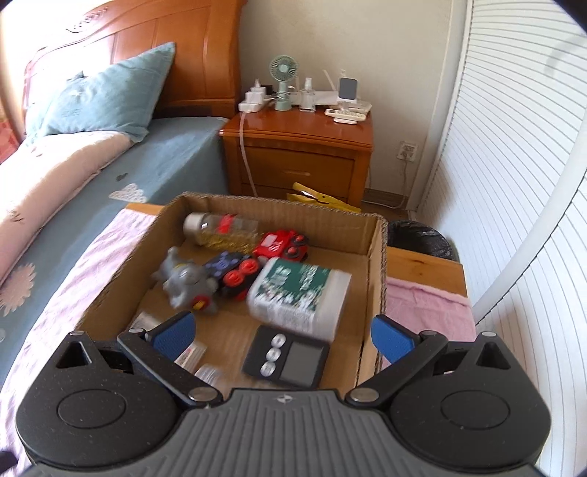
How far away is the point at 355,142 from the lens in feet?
2.350

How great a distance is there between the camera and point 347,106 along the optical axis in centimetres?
81.9

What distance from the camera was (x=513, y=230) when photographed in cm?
44.2

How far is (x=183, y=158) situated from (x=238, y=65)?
46.6 cm

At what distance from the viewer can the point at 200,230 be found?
12.14 inches

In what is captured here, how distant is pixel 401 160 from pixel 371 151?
19.55 inches

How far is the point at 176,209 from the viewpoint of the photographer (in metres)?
0.317

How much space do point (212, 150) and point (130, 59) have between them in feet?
1.850

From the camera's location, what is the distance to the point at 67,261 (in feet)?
1.452

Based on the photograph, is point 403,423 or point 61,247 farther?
point 61,247

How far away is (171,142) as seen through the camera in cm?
77.3

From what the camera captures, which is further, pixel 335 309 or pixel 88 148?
pixel 88 148

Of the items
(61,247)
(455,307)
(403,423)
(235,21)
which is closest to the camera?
(403,423)

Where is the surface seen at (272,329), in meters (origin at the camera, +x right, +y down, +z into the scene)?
(-0.010, 0.071, 0.242)

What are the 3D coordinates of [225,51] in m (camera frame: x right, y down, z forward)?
(-0.204, -0.699, 0.754)

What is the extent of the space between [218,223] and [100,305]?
0.519 ft

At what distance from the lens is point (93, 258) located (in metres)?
0.341

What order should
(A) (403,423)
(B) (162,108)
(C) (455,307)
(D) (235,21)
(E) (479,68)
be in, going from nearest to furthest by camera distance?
(A) (403,423) < (C) (455,307) < (E) (479,68) < (D) (235,21) < (B) (162,108)

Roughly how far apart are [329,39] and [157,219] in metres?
0.977

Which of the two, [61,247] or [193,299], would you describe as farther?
[61,247]

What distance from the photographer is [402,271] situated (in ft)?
1.060

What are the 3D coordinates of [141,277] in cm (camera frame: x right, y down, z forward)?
(-15.7, 2.8, 27.1)

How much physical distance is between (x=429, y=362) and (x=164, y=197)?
68.7cm
